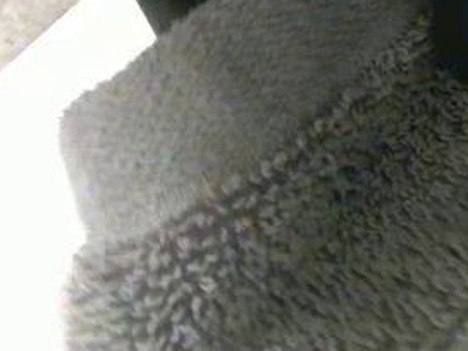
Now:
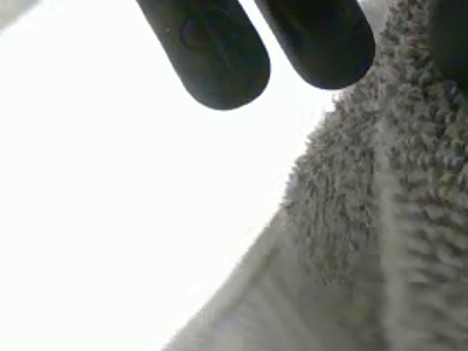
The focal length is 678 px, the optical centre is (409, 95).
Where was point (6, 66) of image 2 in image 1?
[40, 65]
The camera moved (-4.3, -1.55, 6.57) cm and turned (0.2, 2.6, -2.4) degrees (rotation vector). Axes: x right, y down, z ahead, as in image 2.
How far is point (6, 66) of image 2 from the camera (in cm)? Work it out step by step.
Same point in image 1: (40, 65)
Lens distortion: too large to triangulate
Depth by eye ≈ 46.8 cm
